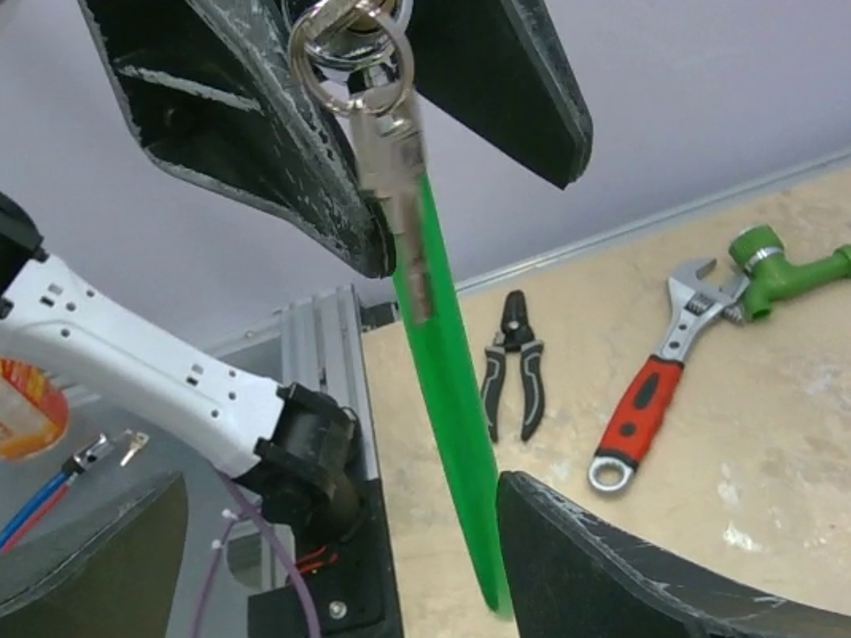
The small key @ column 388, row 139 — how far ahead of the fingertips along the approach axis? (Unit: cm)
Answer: 2.0
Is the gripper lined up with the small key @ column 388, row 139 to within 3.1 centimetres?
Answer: No
